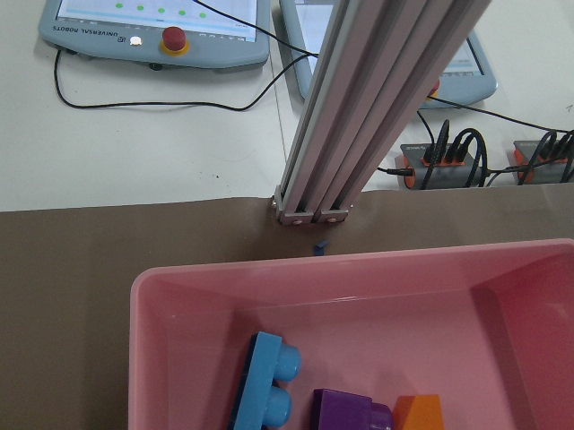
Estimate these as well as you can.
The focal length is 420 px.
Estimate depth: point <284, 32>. Point <284, 32> sits about 627 millimeters away.
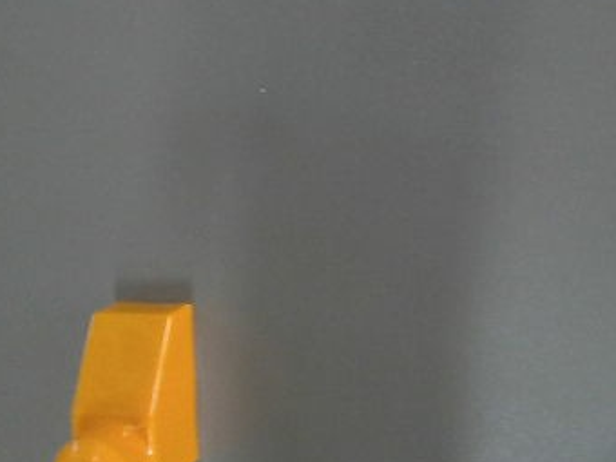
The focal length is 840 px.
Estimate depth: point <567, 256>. Point <567, 256> sits about 292 millimeters away.
